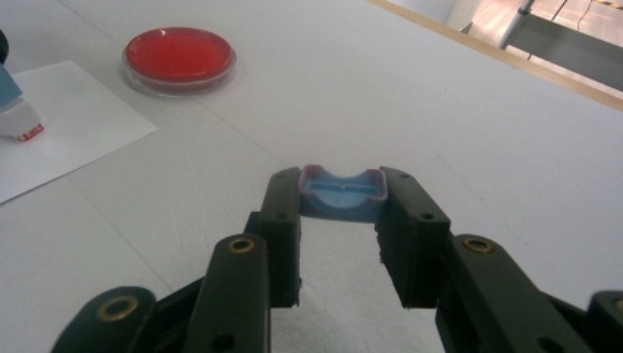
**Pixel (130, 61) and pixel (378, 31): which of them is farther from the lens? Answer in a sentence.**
Between pixel (130, 61) and pixel (378, 31), the greater distance from the camera belongs to pixel (378, 31).

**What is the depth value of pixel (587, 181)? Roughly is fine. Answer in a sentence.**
Pixel (587, 181) sits 9 in from the camera.

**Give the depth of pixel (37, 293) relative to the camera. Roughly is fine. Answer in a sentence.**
From the look of it, pixel (37, 293) is 5 in from the camera.

